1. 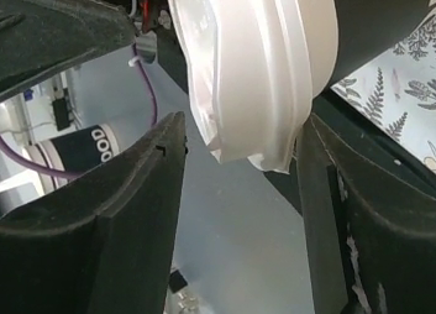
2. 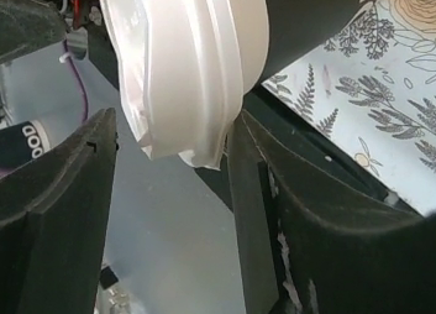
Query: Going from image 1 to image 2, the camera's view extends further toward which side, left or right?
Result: right
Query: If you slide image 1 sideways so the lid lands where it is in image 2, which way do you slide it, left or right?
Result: left
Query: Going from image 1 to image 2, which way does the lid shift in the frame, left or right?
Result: left
